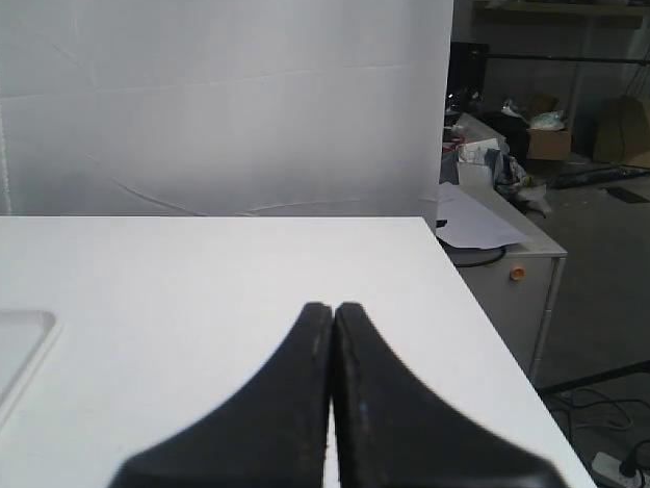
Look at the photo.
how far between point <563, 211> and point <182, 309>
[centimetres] 283.2 centimetres.
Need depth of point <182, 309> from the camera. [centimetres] 51.0 centimetres.
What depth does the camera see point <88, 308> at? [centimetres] 50.3 centimetres.
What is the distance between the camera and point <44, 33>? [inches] 27.0 inches.
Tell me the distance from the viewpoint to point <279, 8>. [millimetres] 702 millimetres.
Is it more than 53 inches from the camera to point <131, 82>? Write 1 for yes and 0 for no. 0
